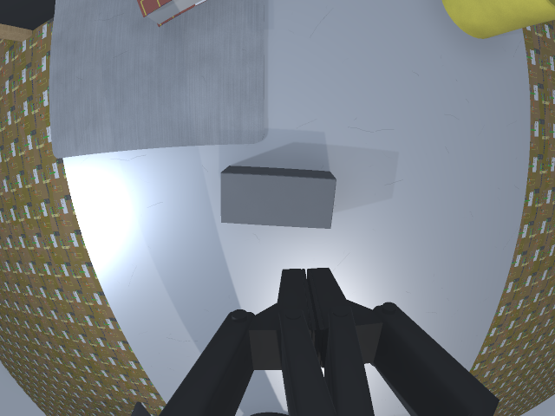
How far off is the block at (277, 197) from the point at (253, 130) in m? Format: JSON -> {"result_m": 0.061}
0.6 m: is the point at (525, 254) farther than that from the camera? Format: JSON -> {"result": true}
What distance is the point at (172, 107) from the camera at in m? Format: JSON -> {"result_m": 0.216}
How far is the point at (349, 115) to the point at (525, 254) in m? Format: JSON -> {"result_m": 1.950}
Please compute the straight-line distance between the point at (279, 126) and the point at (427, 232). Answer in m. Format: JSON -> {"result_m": 0.177}
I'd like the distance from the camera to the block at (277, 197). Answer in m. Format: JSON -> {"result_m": 0.207}
